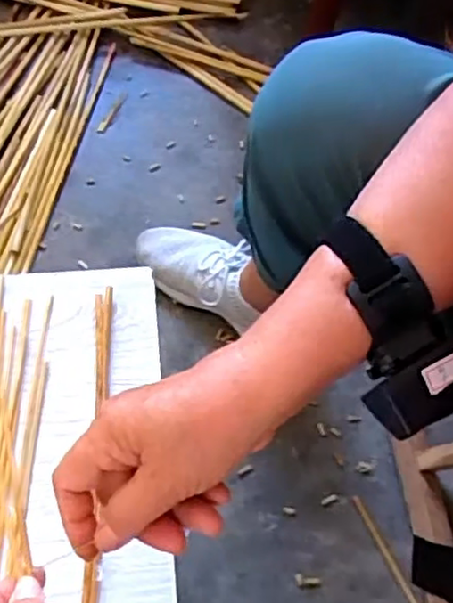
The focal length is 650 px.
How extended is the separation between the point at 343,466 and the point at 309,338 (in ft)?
1.689

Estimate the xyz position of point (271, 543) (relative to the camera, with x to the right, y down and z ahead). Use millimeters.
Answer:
(44, 261, 765)

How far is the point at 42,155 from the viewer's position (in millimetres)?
959

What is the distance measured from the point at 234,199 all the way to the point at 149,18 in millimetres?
390

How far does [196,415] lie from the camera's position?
0.313m

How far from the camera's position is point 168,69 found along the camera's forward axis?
105.8 centimetres

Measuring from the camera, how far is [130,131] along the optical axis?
3.253 feet

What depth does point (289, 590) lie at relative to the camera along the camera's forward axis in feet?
2.453

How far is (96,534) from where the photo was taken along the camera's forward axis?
339 millimetres

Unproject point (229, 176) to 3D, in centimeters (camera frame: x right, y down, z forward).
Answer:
(0.1, -19.4, 97.0)

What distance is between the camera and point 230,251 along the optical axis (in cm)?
82.2

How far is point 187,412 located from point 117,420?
37mm

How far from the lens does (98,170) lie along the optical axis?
95.2cm

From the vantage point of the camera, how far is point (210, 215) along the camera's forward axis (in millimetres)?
933

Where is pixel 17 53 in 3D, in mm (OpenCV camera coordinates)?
(-353, -419, 1013)
